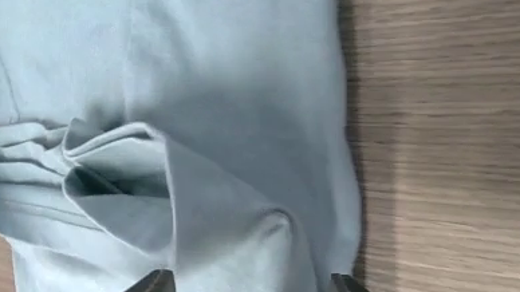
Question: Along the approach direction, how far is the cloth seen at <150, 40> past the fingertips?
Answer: Roughly 4.4 inches

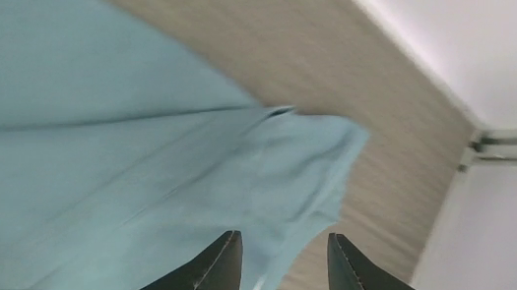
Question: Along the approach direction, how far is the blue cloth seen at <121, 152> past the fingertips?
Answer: Roughly 3.3 inches

